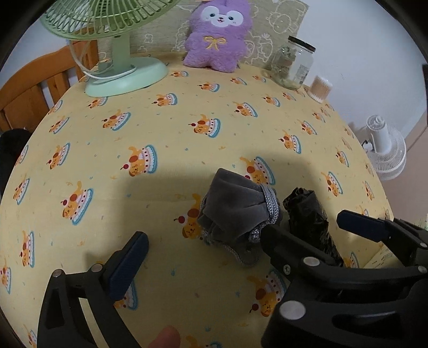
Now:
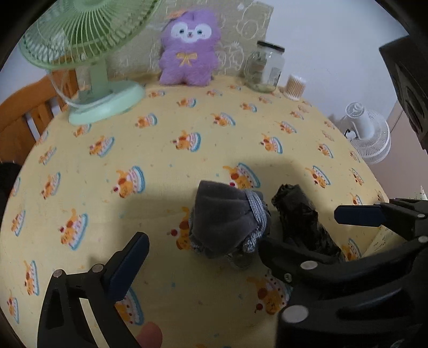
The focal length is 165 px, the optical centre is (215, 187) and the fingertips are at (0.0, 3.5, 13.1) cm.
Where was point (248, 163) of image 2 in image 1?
[265, 158]
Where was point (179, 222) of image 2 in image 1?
[187, 209]
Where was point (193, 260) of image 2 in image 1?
[196, 251]
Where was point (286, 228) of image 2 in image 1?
[293, 231]
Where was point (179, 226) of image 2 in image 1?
[188, 213]
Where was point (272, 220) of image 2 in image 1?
[282, 217]
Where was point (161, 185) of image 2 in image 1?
[174, 168]
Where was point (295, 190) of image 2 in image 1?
[310, 196]
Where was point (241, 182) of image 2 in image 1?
[257, 176]
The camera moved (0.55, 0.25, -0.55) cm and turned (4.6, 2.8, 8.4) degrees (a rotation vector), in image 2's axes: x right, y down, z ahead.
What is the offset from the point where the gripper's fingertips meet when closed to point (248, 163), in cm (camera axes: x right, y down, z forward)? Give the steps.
Match in image 1: (265, 158)
Lens distortion: small
With the camera's turn undone = (265, 158) rotated by (-4.6, -2.8, -8.4) degrees = (252, 166)
Shift in x = 252 - 248 = 4 px, too small to triangulate
Depth by eye ~ 18.6 cm
Right of the camera = (x - centre x) * depth / focal length = (248 - 215) * 18.6 / 165 = 3.7 cm
Down from the camera = (y - centre y) * depth / focal length = (163 - 187) * 18.6 / 165 = -2.7 cm
From the fingertips = (right, down, depth) - fingertips = (3.7, -2.7, 18.6) - (0.0, 3.5, 13.1) = (3.7, -6.2, 5.5) cm
Would closing now pinch that exact spot? no
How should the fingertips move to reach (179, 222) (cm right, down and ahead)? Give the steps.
Match in image 1: (187, 209)
Lens distortion: small
With the camera's turn undone = (187, 209) rotated by (-4.6, -2.8, -8.4) degrees = (183, 227)
Shift in y = 227 - 222 = 5 px, too small to triangulate
Depth by eye ~ 13.2 cm
Right of the camera ~ -3.0 cm
Down from the camera ~ 2.9 cm
From the fingertips = (right, down, depth) - fingertips = (-3.0, 2.9, 13.2) - (0.0, 3.5, 13.1) = (-3.0, -0.6, 0.1) cm
Would closing now pinch that exact spot? maybe
